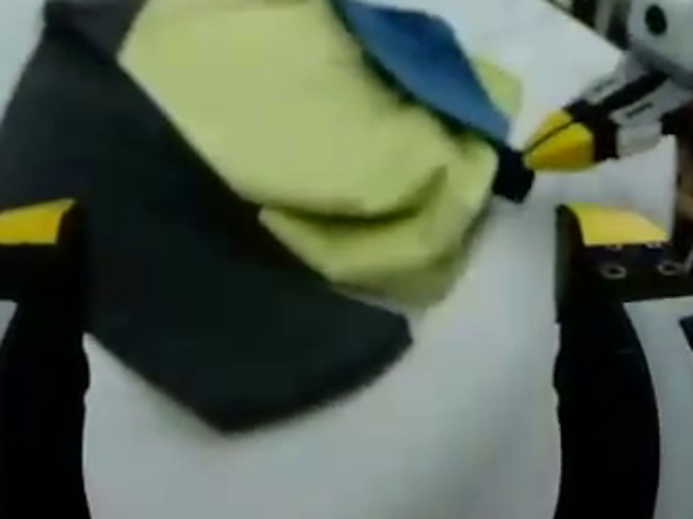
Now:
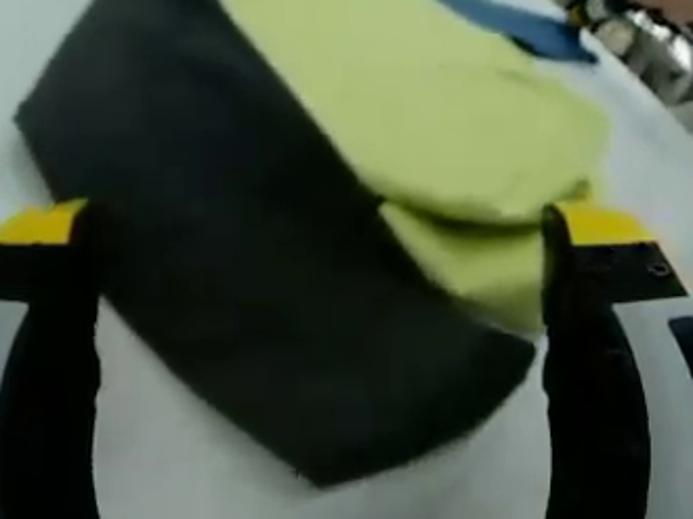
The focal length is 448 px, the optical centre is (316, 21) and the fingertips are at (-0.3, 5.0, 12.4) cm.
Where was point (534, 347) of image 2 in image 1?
[405, 318]
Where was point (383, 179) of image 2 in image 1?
[259, 189]
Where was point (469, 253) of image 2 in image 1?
[341, 242]
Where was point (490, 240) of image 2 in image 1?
[359, 230]
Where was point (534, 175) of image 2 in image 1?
[397, 170]
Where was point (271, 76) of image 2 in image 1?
[166, 113]
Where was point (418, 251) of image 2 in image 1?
[295, 244]
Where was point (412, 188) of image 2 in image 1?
[285, 193]
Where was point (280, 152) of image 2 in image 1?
[174, 174]
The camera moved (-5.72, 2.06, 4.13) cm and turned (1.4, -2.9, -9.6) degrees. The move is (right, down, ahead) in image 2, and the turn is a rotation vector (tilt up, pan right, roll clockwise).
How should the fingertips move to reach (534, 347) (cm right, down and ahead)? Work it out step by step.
Same point in image 1: (405, 318)
Lens distortion: too large to triangulate
Depth: about 11.9 cm
Right of the camera: about 8.2 cm
Down from the camera: about 12.2 cm
Offset = (right, down, depth) - fingertips = (8.2, 12.2, 11.9) - (-0.3, 5.0, 12.4) = (8.5, 7.2, -0.5) cm
Between the fingers? no
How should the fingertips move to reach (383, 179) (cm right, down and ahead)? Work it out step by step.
Same point in image 1: (259, 189)
Lens distortion: small
Corrected for the turn = (259, 189) rotated by (-1.4, 2.9, 9.6) degrees = (253, 190)
Disparity in x = 253 - 383 = -130 px
Pixels from centre = 253 - 316 = -63 px
Depth = (focal length * move right - pixels from centre * move ahead) / disparity = (448 * (-5.72) - (-63) * 4.13) / (-130) = (-2562.56 - (-260.19)) / (-130) = -2302.37 / (-130) = 17.7 cm
Right of the camera: about 2.8 cm
Down from the camera: about 6.6 cm
Offset = (right, down, depth) - fingertips = (2.8, 6.6, 17.7) - (-0.3, 5.0, 12.4) = (3.1, 1.6, 5.3) cm
Between the fingers? no
